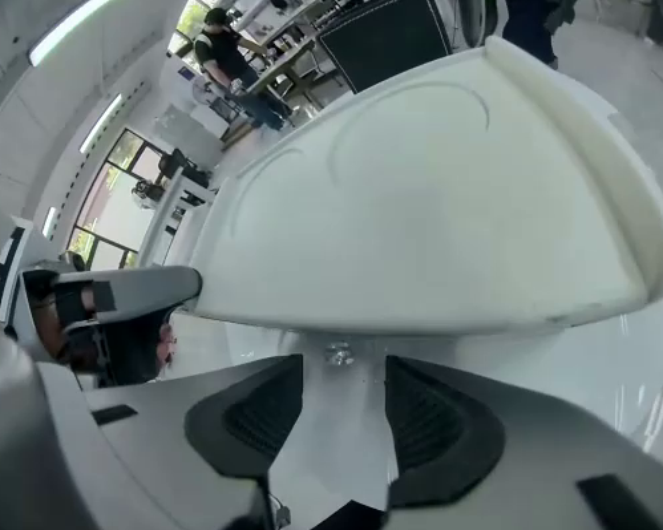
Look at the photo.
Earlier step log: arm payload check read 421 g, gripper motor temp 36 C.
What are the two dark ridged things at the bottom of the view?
They're the fingertips of the gripper's jaws.
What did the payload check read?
421 g
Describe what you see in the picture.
A gripper with two dark-tipped jaws is open in front of a large smooth off-white panel, with people and office furniture in the room behind.
What's the distance between the point located at (448, 201) and the point at (408, 207)? I need it in m. Just the number.
0.014
distance camera the point located at (448, 201)
I need it in m. Just the number.
0.058
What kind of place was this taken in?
It's a bright indoor workspace with desks, large windows and strip lights.
